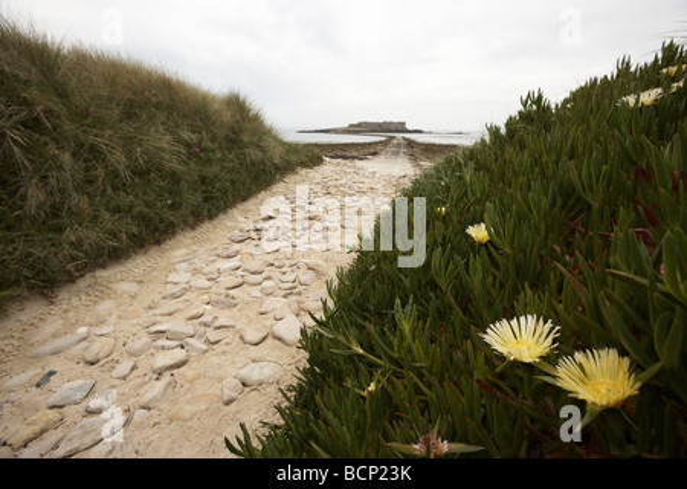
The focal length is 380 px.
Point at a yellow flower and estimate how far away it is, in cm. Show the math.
Pixel: (597, 378)
Endpoints: (556, 369), (638, 385)
Span in pixels = √((638 - 556)² + (385 - 369)²) = 84 px
Actual span ≈ 8.5 cm
Depth = focal length × actual span / span in pixels = 380 × 8.5 / 84 = 38.5 cm
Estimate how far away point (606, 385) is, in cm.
38.1
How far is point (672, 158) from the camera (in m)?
0.523
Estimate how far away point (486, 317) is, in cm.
51.9
